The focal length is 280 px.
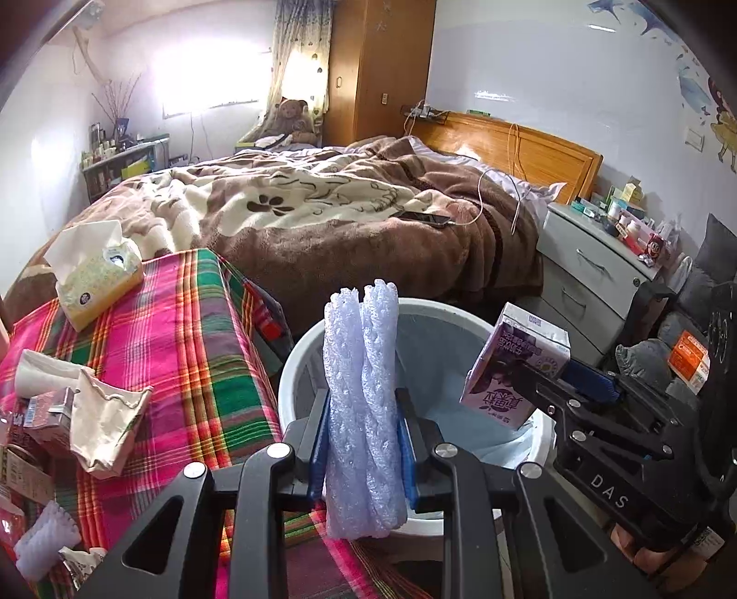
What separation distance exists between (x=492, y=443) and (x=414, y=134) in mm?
2007

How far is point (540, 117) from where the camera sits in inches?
36.65

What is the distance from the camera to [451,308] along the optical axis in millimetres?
311

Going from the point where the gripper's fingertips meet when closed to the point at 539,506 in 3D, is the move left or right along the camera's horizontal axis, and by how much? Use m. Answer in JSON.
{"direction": "right", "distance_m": 0.042}

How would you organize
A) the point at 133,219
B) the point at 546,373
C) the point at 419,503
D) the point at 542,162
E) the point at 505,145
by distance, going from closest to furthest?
the point at 419,503 < the point at 546,373 < the point at 133,219 < the point at 542,162 < the point at 505,145

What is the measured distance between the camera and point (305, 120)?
6.383ft

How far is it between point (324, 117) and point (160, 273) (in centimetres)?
247.1

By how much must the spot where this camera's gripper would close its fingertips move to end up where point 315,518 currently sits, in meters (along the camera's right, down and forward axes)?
(-0.031, 0.087, 0.016)

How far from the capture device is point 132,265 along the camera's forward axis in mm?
276

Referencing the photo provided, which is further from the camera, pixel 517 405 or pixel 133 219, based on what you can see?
pixel 133 219

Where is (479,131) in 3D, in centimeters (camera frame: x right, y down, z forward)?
(62.9, -106.5, 121.0)

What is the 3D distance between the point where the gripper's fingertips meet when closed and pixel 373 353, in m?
0.028

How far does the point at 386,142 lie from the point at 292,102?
1.195 metres

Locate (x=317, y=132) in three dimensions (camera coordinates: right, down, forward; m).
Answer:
(-0.439, -1.727, 2.122)

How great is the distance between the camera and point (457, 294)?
74.2 centimetres

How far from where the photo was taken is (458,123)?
1327 mm

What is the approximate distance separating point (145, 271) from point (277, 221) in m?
0.363

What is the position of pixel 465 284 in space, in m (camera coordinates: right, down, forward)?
(0.266, -0.105, 0.726)

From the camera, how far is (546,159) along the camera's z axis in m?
0.915

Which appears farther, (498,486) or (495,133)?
(495,133)

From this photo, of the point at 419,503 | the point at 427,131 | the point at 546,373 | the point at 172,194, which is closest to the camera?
the point at 419,503

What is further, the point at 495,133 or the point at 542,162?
the point at 495,133

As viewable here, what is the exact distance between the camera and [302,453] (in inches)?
3.02

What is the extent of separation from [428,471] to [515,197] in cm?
96.2

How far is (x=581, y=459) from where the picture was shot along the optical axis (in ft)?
0.259

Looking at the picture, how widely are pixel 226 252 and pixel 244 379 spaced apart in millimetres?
381

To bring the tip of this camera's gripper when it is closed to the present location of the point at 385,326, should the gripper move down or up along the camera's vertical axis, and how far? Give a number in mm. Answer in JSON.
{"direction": "up", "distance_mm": 34}
